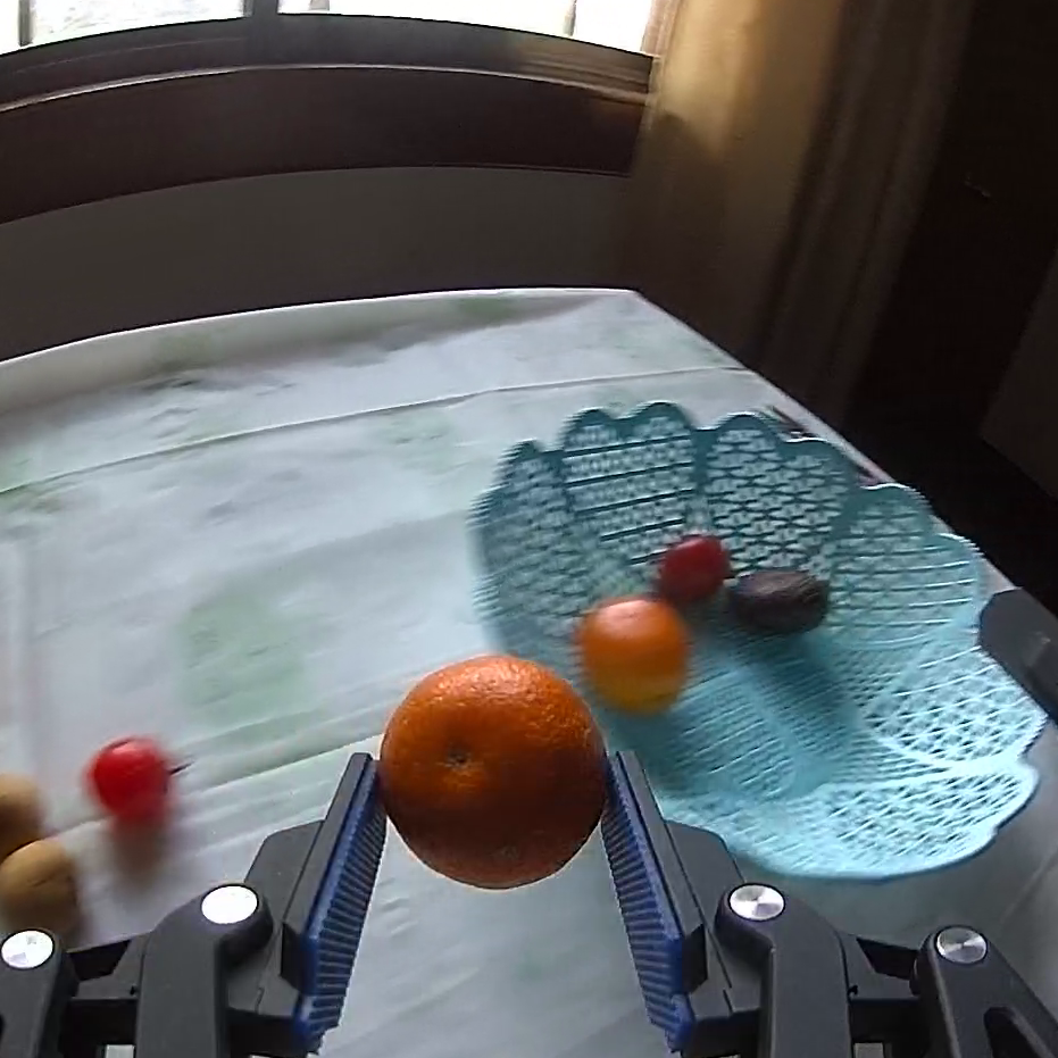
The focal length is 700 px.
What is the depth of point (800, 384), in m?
0.930
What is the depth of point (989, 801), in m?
0.170
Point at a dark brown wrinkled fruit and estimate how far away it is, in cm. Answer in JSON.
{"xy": [768, 598], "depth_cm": 25.3}
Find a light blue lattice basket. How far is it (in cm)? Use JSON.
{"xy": [863, 747], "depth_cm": 23.2}
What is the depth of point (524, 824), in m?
0.102
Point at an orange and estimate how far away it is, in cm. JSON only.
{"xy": [490, 752], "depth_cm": 10.3}
